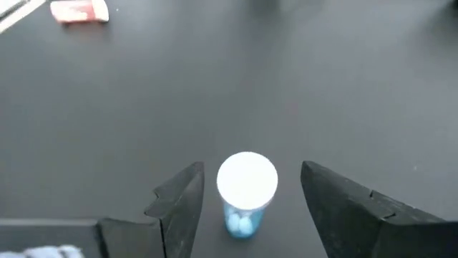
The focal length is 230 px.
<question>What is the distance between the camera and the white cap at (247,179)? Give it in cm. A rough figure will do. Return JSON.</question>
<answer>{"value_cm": 10}</answer>
